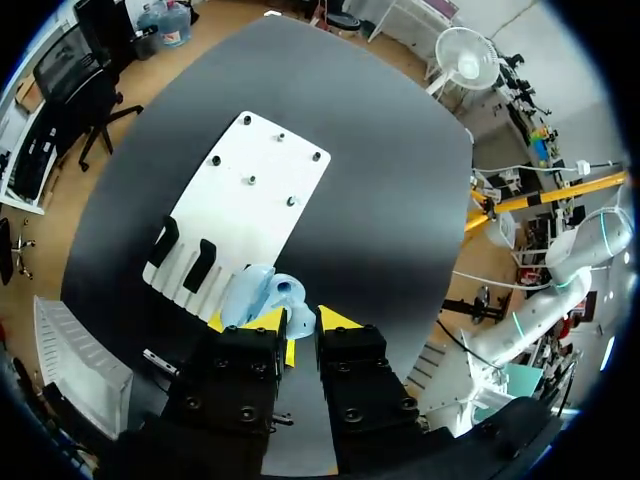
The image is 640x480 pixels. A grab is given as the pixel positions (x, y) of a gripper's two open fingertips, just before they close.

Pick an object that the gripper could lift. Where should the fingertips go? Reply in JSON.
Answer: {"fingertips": [[156, 234], [179, 251]]}

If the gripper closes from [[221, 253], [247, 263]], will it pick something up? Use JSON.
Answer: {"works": false, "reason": "finger_hits_object"}

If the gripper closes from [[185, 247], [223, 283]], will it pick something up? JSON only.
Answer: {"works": true}

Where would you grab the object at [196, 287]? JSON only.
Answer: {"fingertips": [[189, 258], [218, 275]]}

